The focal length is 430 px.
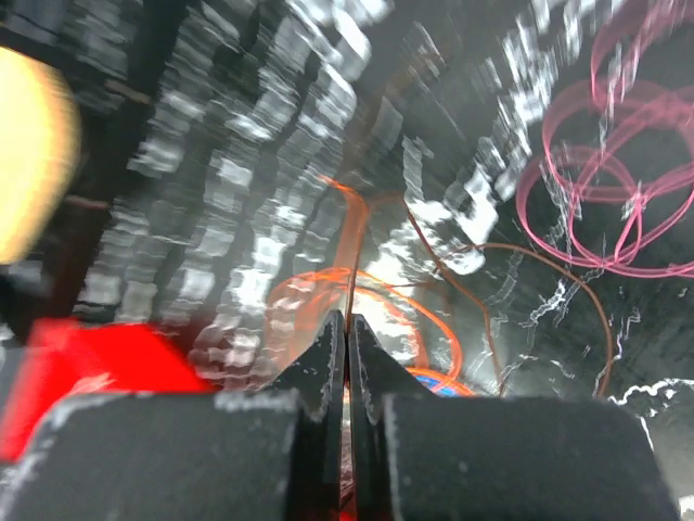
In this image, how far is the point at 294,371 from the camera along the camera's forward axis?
92 mm

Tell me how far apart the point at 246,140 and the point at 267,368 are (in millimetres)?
189

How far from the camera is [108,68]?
0.430m

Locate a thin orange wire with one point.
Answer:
(357, 255)

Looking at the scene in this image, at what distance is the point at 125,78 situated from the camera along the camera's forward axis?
0.420 metres

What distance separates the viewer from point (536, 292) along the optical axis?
260 millimetres

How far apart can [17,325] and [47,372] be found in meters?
0.097

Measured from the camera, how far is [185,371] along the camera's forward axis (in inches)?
14.39

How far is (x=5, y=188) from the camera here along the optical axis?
1.400ft

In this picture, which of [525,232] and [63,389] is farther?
[63,389]

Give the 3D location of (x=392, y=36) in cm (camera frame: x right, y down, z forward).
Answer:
(2.9, -16.3, 30.1)

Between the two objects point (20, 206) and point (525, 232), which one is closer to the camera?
point (525, 232)

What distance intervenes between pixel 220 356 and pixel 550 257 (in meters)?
0.271

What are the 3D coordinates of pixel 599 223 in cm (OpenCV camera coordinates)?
(14.5, -2.5, 24.6)

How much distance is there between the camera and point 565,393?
253 millimetres

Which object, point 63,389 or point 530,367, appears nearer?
point 530,367

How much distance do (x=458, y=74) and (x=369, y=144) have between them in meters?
0.075

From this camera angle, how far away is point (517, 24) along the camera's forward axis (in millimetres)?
266
